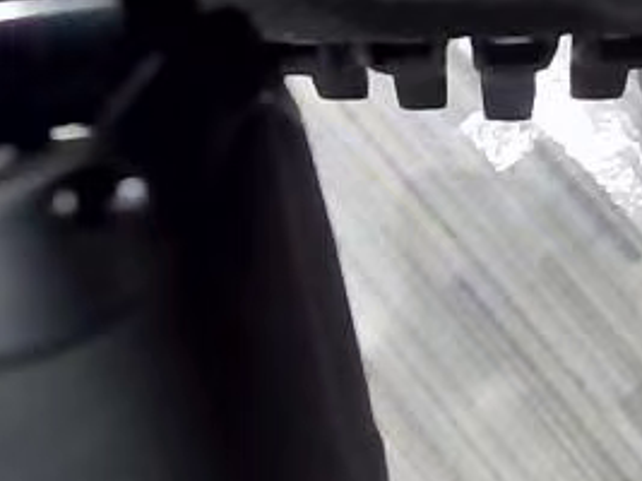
What's the range from the camera to the spot at (x=260, y=260)? Give it in m. Answer in a sentence.
It's roughly 0.062 meters from the lens.

Depth estimate for the spot at (x=400, y=294), please. Give it in m. Answer in a sentence.
It's about 0.646 meters away.

Next, the distance between the spot at (x=260, y=260) and the spot at (x=414, y=390). Give it in m. Tell me briefly.
Straight line: 0.610 meters.

What's the range from the camera to the spot at (x=316, y=227)? Give it in m. Answer in a sentence.
The spot at (x=316, y=227) sits about 0.073 meters away.

Which one is more distant from the lens: the spot at (x=10, y=318) or the spot at (x=414, y=390)? Answer in a sentence.
That's the spot at (x=414, y=390).

In this photo, does the spot at (x=294, y=268) lie less than 0.08 meters from the point the shot was taken from? Reply YES or NO.
YES

need distance the spot at (x=294, y=268) to the spot at (x=10, y=318)
Give it in m. Tell me briefly.
Estimated: 0.024 meters.

